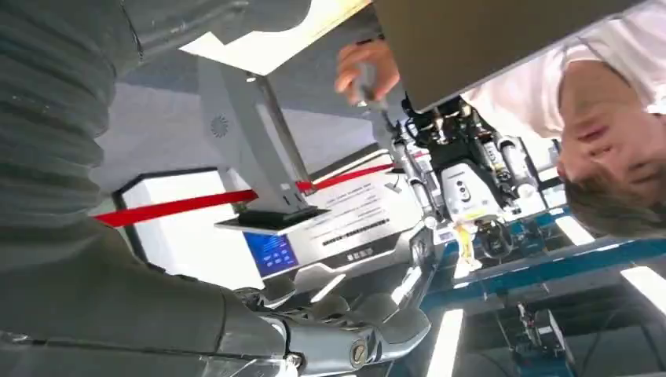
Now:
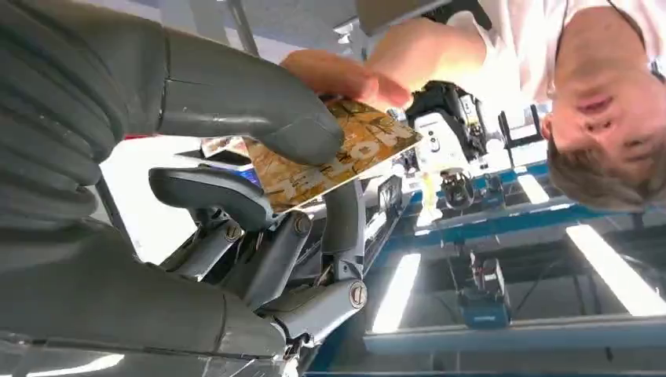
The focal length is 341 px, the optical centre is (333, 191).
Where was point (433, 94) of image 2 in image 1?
[456, 145]
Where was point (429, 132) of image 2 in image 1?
[458, 182]
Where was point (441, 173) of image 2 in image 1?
[475, 221]
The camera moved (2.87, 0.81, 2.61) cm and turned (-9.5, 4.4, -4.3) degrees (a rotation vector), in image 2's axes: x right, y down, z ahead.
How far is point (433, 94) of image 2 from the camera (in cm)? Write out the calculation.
Match in image 1: (456, 145)
Lens distortion: small
Without the rotation = (456, 145) rotated by (9.5, -4.4, 4.3) degrees = (436, 96)
Parallax in x = 436 − 433 = 3 px, too small to triangulate
Estimated depth ≈ 220.2 cm
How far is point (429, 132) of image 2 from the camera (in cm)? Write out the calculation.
Match in image 1: (458, 182)
Lens distortion: small
Without the rotation = (458, 182) rotated by (9.5, -4.4, 4.3) degrees = (433, 134)
Parallax in x = 433 − 429 = 4 px, too small to triangulate
Estimated depth ≈ 196.3 cm
